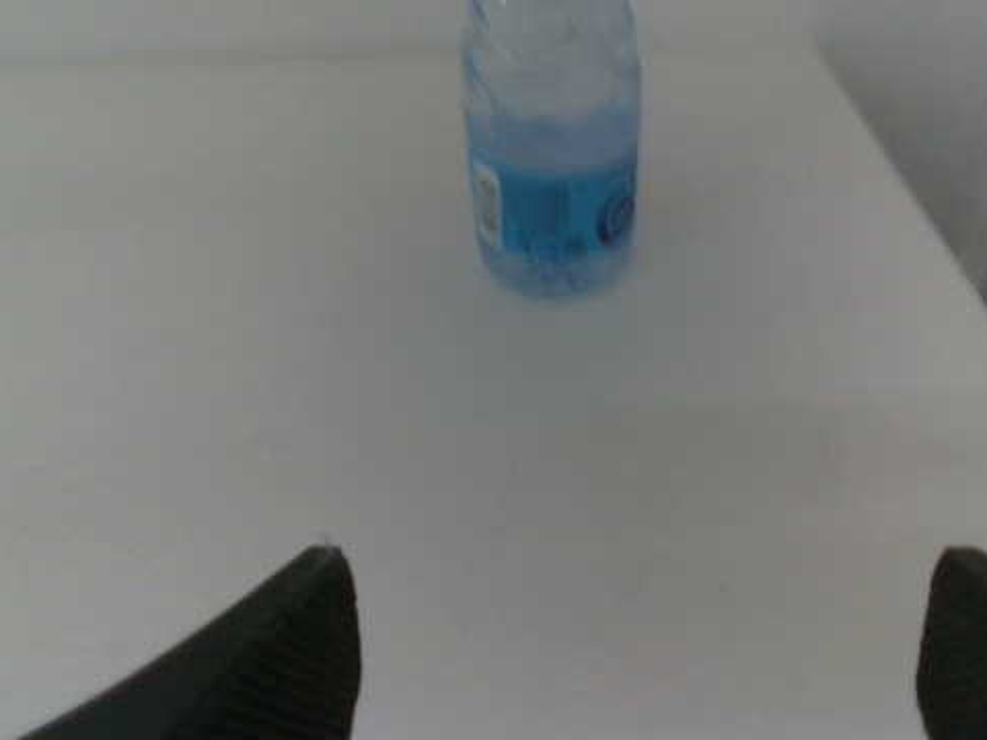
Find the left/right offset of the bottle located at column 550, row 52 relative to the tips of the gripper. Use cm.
left 2.0
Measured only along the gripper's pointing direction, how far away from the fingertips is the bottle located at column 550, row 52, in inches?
8.9
